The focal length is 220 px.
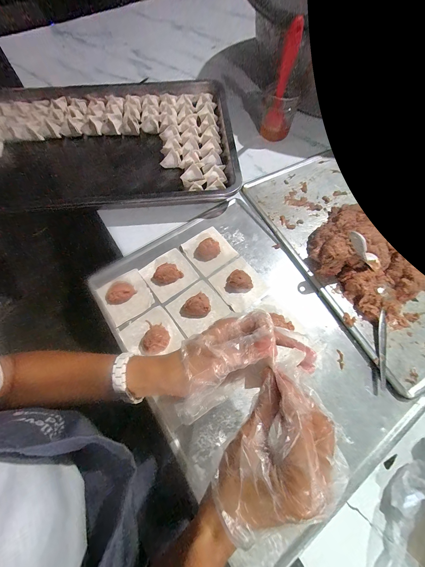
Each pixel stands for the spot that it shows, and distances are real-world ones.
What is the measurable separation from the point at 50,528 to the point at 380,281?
1.553 feet

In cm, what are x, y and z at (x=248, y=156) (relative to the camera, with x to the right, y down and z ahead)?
(8.3, -29.3, 49.8)

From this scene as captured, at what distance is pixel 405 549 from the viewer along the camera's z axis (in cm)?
23.4

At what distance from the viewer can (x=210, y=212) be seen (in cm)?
43.4

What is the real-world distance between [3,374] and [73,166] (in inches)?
20.74

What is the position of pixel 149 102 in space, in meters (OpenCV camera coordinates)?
(-0.148, -0.429, 0.512)

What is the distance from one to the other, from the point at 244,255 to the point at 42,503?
37.3 cm

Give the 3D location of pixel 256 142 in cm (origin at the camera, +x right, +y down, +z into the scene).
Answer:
(10.4, -33.3, 51.1)

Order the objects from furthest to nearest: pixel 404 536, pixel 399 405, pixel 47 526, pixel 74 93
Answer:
pixel 74 93 > pixel 399 405 > pixel 404 536 > pixel 47 526

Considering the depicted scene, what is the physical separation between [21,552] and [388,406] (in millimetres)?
403

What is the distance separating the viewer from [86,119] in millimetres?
488

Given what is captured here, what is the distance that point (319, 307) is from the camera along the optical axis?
35.6cm

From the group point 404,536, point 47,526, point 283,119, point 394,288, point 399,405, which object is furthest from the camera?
point 283,119

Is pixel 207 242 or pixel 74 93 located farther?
pixel 74 93

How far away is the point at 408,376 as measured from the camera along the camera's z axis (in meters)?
0.31

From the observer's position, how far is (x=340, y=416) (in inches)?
11.67

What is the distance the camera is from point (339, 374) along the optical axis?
0.32 meters

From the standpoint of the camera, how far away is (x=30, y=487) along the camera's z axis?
16.5cm

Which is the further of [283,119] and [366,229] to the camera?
[283,119]

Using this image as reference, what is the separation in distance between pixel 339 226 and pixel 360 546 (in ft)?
1.38

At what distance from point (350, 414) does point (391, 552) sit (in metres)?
0.13

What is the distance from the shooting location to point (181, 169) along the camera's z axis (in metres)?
0.47

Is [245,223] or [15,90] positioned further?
[15,90]
